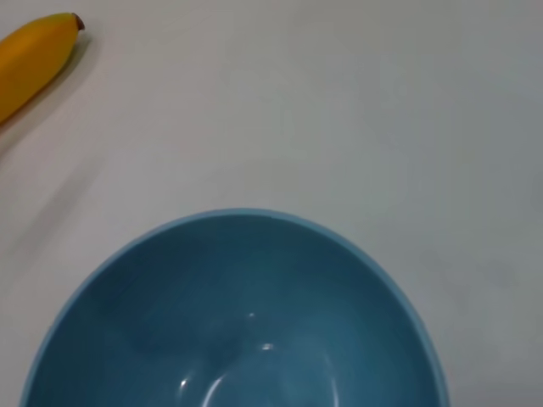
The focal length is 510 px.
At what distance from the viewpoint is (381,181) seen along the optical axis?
0.278m

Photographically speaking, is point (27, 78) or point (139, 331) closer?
point (139, 331)

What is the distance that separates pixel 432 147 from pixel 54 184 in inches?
8.85

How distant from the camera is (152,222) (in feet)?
0.963

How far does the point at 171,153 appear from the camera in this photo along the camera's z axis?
0.312m

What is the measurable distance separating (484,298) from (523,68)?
136 mm

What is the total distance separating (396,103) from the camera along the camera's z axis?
29.7 cm

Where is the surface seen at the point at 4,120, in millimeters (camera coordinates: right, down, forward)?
(-183, -57, 349)

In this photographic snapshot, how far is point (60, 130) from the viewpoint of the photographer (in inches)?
13.22

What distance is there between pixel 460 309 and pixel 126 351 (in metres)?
0.151

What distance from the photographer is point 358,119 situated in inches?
11.69

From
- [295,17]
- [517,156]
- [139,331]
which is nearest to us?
[139,331]

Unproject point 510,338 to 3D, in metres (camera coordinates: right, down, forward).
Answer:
(0.105, 0.060, 0.233)

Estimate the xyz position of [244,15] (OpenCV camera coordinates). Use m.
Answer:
(-0.022, -0.126, 0.345)

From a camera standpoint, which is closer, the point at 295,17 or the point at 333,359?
the point at 333,359

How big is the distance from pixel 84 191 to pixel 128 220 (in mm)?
38

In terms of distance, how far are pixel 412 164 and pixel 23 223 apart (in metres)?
0.229

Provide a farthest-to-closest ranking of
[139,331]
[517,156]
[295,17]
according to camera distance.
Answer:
1. [295,17]
2. [517,156]
3. [139,331]

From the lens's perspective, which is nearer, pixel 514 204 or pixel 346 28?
pixel 514 204

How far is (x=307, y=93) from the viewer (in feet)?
1.020

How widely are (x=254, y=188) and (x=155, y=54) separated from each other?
0.128 metres

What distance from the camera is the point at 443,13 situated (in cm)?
31.6

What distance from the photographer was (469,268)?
0.250 meters
